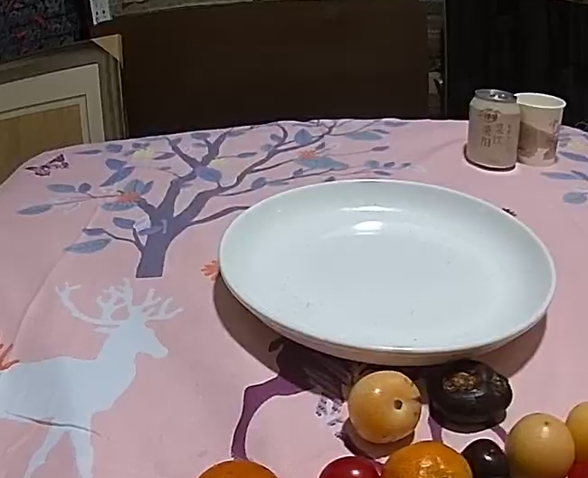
the surface at (31,366) depth:
349 mm.
additional distance the surface at (431,39) beyond the surface at (437,188):
925 mm.
the surface at (431,447) camera distance:
242 mm.
the surface at (81,3) depth value:
1436 mm.
